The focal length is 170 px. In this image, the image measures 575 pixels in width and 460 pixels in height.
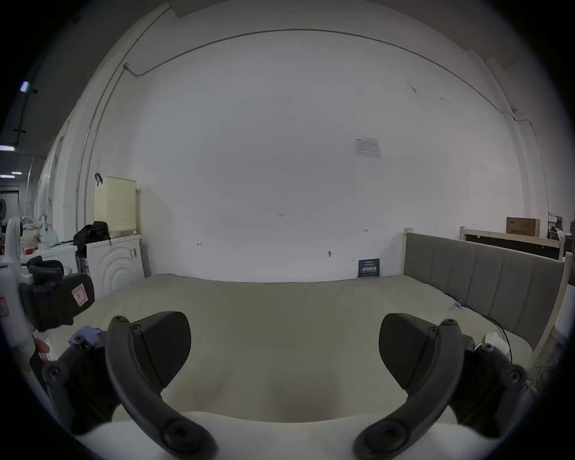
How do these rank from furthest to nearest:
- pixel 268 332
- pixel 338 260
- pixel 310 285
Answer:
pixel 338 260
pixel 310 285
pixel 268 332

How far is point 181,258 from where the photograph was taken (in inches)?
47.28

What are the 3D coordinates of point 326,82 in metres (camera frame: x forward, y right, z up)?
(1.068, 0.332, 1.255)

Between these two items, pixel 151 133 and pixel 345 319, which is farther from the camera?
pixel 151 133

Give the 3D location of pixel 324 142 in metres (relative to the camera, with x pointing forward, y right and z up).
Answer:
(1.112, 0.270, 0.637)

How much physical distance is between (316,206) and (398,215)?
65.6cm

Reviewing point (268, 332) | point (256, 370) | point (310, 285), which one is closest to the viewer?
point (256, 370)

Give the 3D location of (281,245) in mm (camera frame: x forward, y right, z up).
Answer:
(1167, -39, -102)

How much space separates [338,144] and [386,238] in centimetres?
78.1

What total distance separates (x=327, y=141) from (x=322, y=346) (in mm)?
1226

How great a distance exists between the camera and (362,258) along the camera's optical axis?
1157 mm

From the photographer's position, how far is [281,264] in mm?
1175

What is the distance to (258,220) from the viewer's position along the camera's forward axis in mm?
1162

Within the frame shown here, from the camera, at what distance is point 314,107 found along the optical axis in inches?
42.97

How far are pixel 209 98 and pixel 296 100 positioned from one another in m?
0.772

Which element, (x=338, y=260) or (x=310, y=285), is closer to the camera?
(x=310, y=285)

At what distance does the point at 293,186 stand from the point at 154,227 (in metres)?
1.236

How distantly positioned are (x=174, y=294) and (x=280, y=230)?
2.661 ft

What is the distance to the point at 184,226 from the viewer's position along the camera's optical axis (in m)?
1.183

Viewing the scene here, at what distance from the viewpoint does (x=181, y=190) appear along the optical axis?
1.165 m

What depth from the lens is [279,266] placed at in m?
1.176

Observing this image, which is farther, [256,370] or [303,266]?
[303,266]

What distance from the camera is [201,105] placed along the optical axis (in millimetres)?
1105
